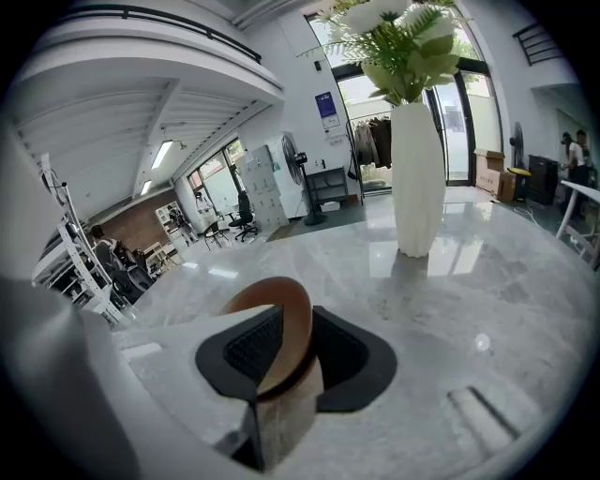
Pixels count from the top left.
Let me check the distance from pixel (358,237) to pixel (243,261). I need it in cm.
28.2
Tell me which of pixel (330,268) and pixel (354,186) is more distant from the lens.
pixel (354,186)
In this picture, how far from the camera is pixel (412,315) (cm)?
12.0
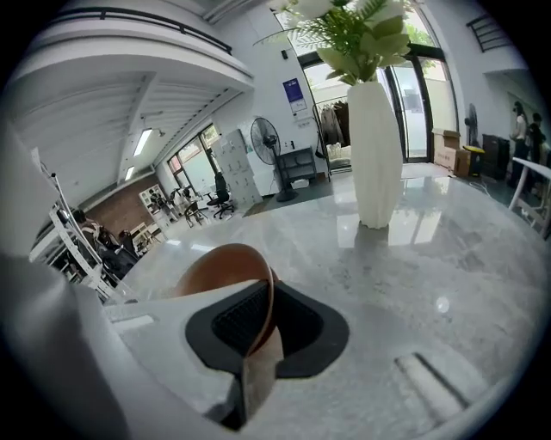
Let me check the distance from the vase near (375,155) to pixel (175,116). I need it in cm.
401.0
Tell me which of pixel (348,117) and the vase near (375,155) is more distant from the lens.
pixel (348,117)
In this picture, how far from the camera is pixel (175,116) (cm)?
222.5
